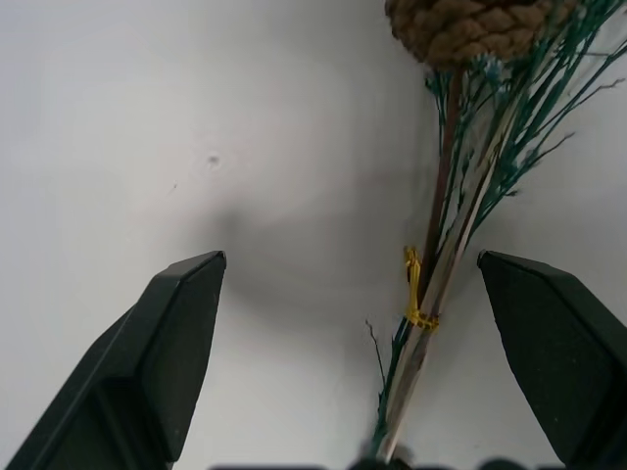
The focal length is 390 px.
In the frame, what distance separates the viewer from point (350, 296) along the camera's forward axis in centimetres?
11.5

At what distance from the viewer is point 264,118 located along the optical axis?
0.387 ft

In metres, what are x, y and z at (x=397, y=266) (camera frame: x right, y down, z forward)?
(0.025, 0.008, 0.113)

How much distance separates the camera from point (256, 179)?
0.389 feet

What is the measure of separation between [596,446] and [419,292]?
0.05 m

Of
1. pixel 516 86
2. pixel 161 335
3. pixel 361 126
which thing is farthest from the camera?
pixel 361 126

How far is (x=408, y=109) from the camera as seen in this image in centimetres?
11.2

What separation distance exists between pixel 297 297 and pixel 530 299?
2.45 inches

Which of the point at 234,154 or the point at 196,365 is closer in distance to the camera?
the point at 196,365

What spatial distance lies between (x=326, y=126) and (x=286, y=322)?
0.06 metres

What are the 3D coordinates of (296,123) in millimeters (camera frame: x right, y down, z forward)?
(-5, -35, 117)

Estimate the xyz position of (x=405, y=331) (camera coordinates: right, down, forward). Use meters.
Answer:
(0.026, 0.027, 0.110)

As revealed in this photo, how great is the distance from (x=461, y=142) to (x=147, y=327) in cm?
8.4

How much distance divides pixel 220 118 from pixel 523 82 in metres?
0.08

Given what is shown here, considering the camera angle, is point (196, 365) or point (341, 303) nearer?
point (196, 365)

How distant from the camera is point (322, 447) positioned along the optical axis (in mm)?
118

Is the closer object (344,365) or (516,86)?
(516,86)

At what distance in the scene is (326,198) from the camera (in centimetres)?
11.6

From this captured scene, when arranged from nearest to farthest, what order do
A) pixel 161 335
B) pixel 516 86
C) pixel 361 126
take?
1. pixel 161 335
2. pixel 516 86
3. pixel 361 126

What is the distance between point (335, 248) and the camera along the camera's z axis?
0.12m

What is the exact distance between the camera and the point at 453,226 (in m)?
0.10

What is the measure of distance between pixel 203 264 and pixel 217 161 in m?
0.04

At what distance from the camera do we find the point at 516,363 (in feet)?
0.28
